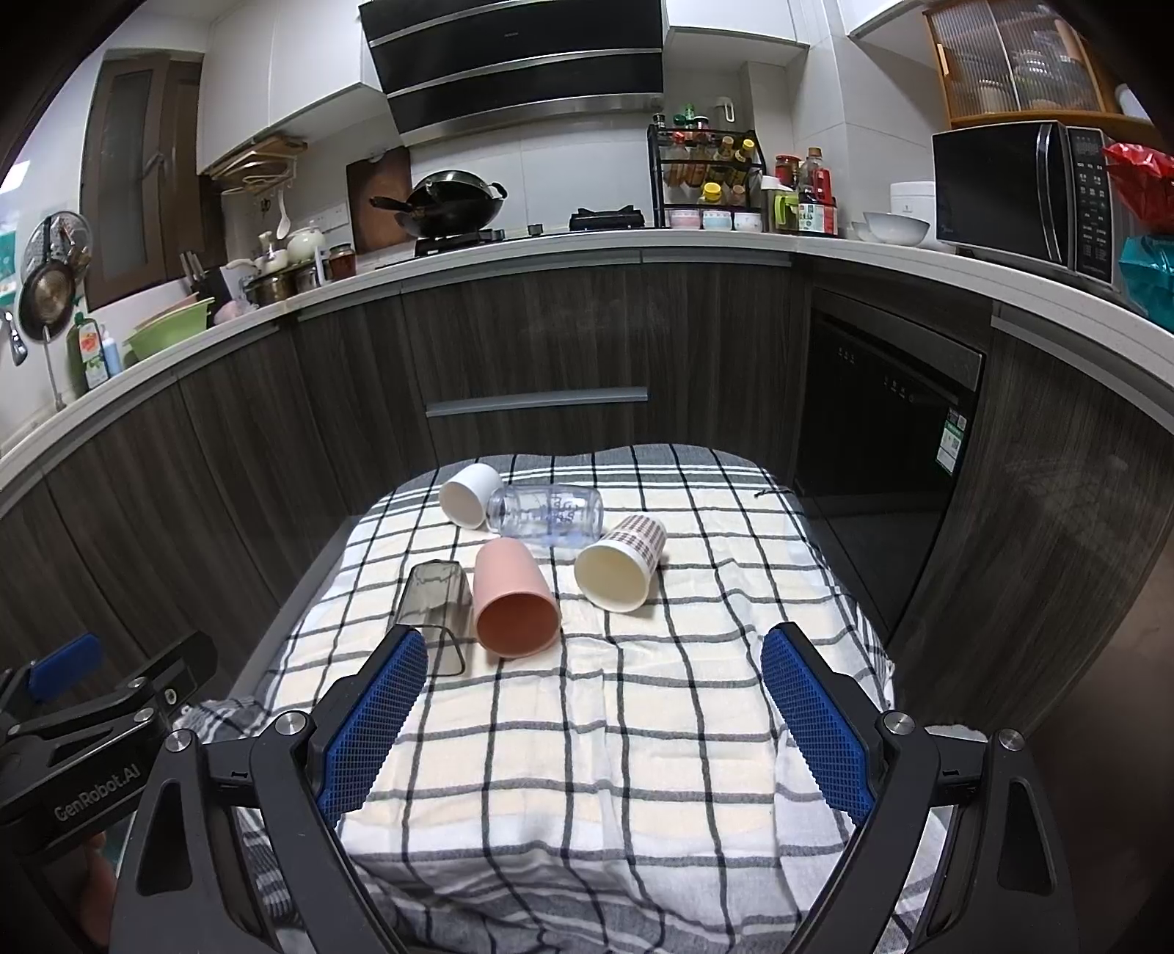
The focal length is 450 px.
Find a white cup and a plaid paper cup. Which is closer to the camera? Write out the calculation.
White cup: pixel (470, 494), depth ≈ 53.4 cm
Plaid paper cup: pixel (621, 562), depth ≈ 40.5 cm
Depths: 40.5 < 53.4
Closer: plaid paper cup
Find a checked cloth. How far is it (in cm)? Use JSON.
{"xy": [624, 734], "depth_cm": 31.2}
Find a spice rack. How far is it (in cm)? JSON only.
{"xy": [709, 177], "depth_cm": 112.7}
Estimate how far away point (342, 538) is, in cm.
134.2
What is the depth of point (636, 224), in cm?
104.5
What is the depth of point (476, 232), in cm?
112.7
